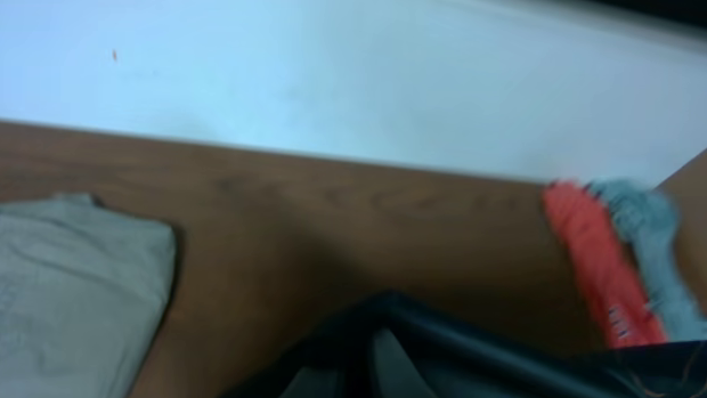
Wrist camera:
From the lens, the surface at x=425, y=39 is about 23.4 in away.
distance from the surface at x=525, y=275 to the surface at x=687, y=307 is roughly 13.9 in
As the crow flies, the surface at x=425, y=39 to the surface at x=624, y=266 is 24.8 in.
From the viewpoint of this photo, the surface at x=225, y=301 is 21.7 in away.
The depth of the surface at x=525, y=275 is 28.3 in.
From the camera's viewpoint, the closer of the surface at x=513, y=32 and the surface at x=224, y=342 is the surface at x=224, y=342.
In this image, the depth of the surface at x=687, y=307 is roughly 29.2 in.
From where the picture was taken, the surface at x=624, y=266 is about 30.3 in away.
